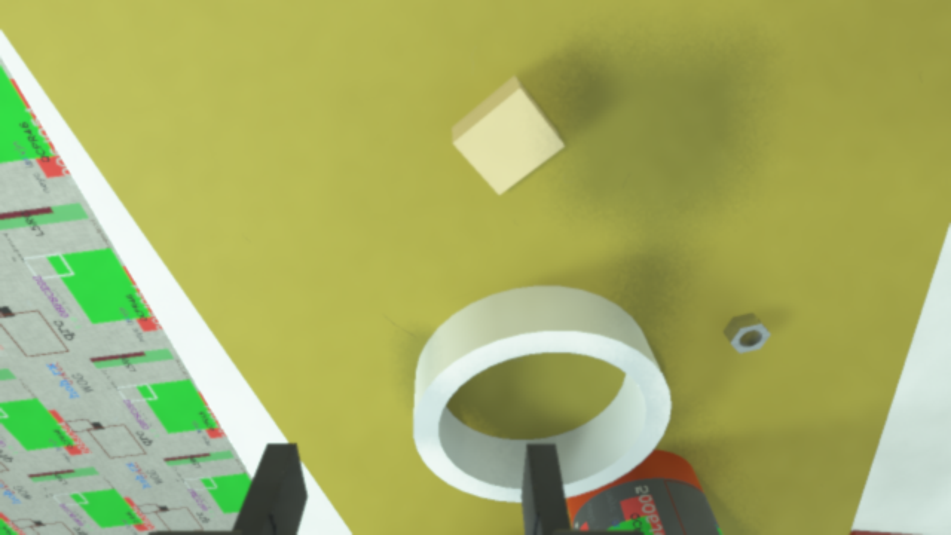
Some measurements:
**Looking down the gripper's axis, how far ahead of the tips is the nut at (749, 336)? Give it in m.**
0.082 m

**Is the nut at (749, 336) found on the right side of the jaws from the camera's view?**
yep

**How far in front of the tool tip does the block at (505, 135) sit along the gripper's pointing direction, ignoring sideways offset? Give it in m.**
0.063 m

**Tell me the sideways offset of the roll of tape at (534, 332) relative to the end effector. Give it in m.**
0.033 m to the right

**Determine the lateral and vertical displacement of the end effector required to align it with the block at (505, 135) in the gripper's frame. Give it in m.**
0.023 m to the right / 0.056 m up

**Aligning with the spot at pixel (728, 219). Lateral correction? Vertical correction? Give it in m.**
0.099 m to the right / 0.022 m up

**Which side would I find the spot at pixel (321, 504) on relative to my fingers, left or right?**
left

